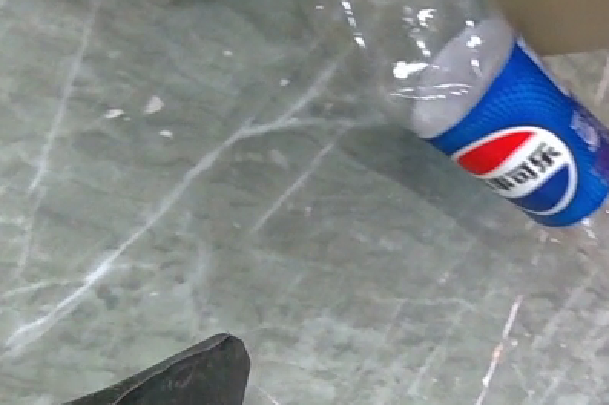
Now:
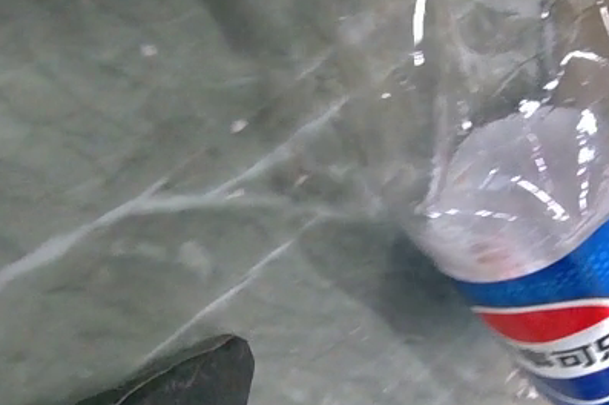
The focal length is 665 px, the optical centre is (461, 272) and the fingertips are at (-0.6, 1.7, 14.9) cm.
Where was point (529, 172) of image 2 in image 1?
[439, 62]
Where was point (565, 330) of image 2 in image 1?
[502, 155]
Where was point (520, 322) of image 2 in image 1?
[476, 158]
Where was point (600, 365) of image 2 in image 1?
[542, 177]
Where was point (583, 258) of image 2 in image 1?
[491, 102]
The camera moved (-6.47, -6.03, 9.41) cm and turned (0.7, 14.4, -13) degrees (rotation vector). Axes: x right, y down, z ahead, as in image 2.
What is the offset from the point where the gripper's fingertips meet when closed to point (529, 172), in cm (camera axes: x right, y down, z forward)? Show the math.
Same point in image 1: (439, 62)
Lens distortion: small
With the camera's turn undone = (439, 62) rotated by (-0.7, -14.4, 13) degrees = (318, 46)
Parallax in x = 318 - 529 = -211 px
Pixels from centre = 318 - 461 = -143 px
Depth = (focal length · move right - pixels from centre · move ahead) / parallax = (665 · (-6.47) - (-143) · 9.41) / (-211) = (-4302.55 - (-1345.63)) / (-211) = -2956.92 / (-211) = 14.0 cm
Right of the camera = (x - centre x) · depth / focal length = (529 - 461) · 14.0 / 665 = 1.4 cm
Down from the camera = (y - centre y) · depth / focal length = (172 - 272) · 14.0 / 665 = -2.1 cm
Offset = (right, down, depth) - fingertips = (1.4, -2.1, 14.0) - (-0.6, 1.7, 14.9) = (2.0, -3.8, -0.9) cm
If I closed now, would that point be between the fingertips? no
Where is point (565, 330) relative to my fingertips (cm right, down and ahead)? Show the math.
Same point in image 1: (502, 155)
Lens distortion: small
With the camera's turn undone = (502, 155) rotated by (-0.7, -14.4, 13) degrees = (360, 155)
Parallax in x = 360 - 565 = -205 px
Pixels from centre = 360 - 461 = -101 px
Depth = (focal length · move right - pixels from centre · move ahead) / parallax = (665 · (-6.47) - (-101) · 9.41) / (-205) = (-4302.55 - (-950.41)) / (-205) = -3352.14 / (-205) = 16.4 cm
Right of the camera = (x - centre x) · depth / focal length = (565 - 461) · 16.4 / 665 = 2.6 cm
Down from the camera = (y - centre y) · depth / focal length = (330 - 272) · 16.4 / 665 = 1.4 cm
Offset = (right, down, depth) - fingertips = (2.6, 1.4, 16.4) - (-0.6, 1.7, 14.9) = (3.2, -0.3, 1.5) cm
If I closed now, would that point be between the fingertips? maybe
